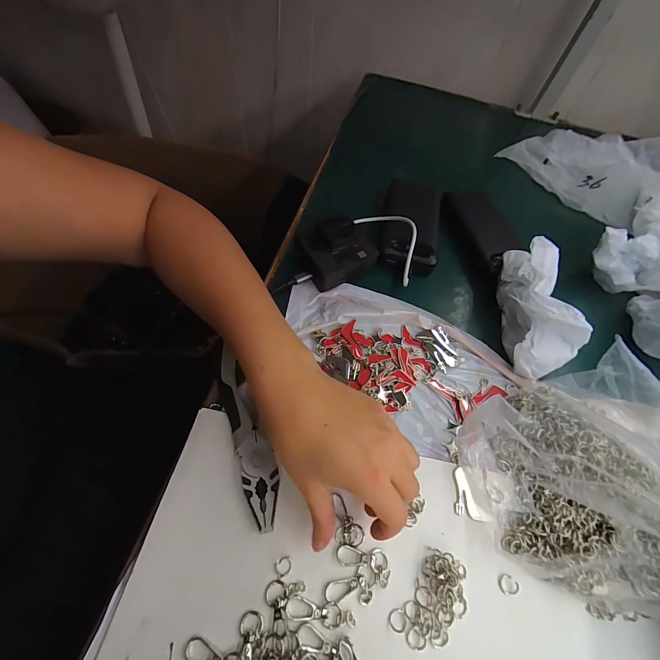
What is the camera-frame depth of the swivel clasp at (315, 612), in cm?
22.0
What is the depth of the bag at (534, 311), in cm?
33.7
